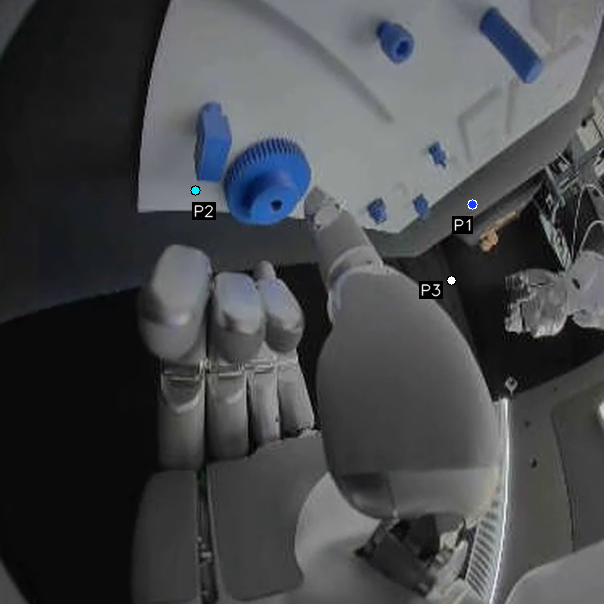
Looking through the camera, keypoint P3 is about 81.6in away.
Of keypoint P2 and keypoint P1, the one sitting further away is keypoint P1.
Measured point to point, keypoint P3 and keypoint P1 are 81.6in apart.
